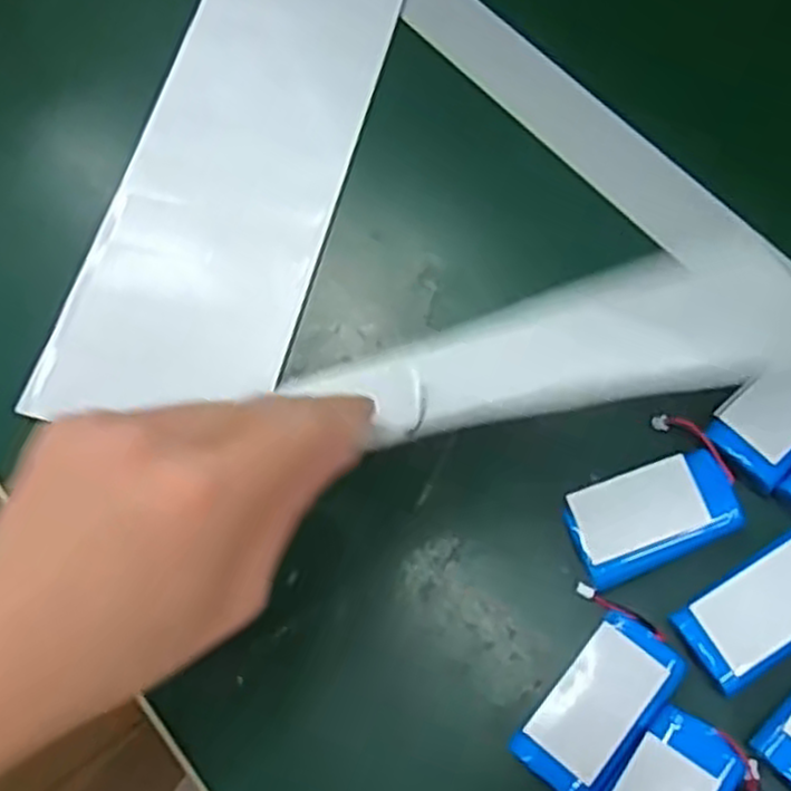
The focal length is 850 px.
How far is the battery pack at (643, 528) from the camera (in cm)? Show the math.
Edges: (574, 547), (730, 482)
Real size ≈ 6.9 cm
Size in the image = sqrt((730 - 574)^2 + (547 - 482)^2) = 169 px
Depth = focal length * real size / size in the image = 850 * 6.9 / 169 = 34.7 cm
